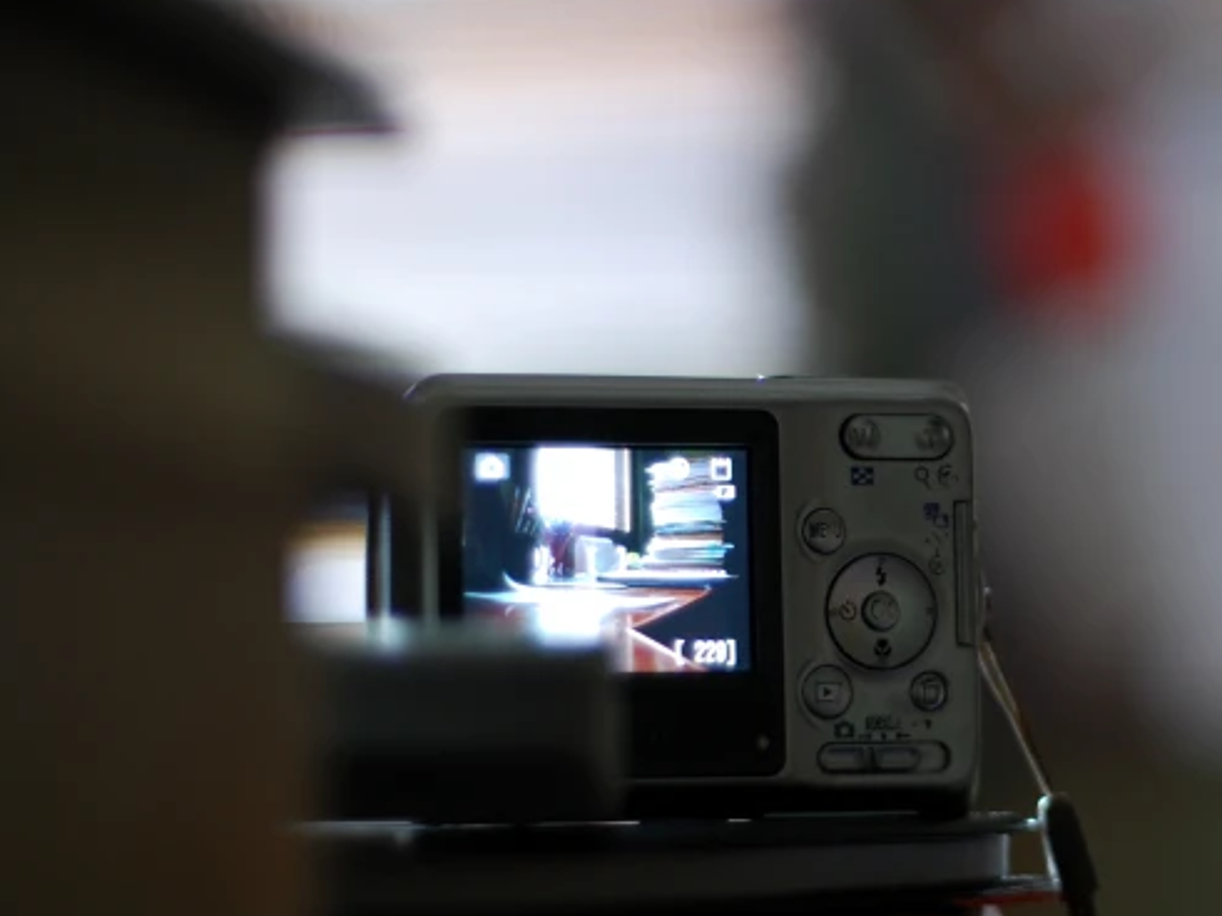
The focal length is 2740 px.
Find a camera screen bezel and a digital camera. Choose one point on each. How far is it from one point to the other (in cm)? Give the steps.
Camera screen bezel: at (665, 700), depth ≈ 35.8 cm
Digital camera: at (725, 576), depth ≈ 36.2 cm
Gap across the image ≈ 1.8 cm
Depth gap = 36.2 - 35.8 = 0.4 cm
Distance = sqrt(gap across the image^2 + depth gap^2) = sqrt(1.8^2 + 0.4^2) = 1.8 cm
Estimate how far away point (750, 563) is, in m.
0.364
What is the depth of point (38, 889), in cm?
22.1
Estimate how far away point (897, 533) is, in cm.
36.9
